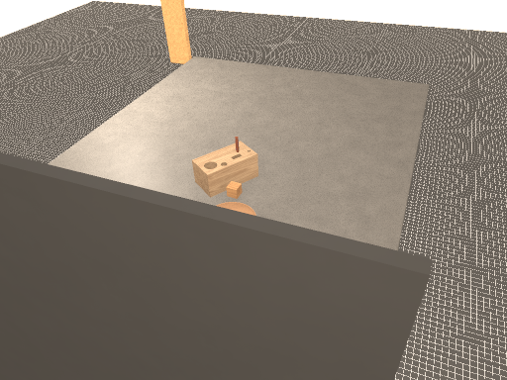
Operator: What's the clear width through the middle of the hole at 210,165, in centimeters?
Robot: around 3.6 cm
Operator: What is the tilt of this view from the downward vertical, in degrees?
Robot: around 52°
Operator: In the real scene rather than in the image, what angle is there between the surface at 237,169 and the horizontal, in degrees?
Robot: around 90°
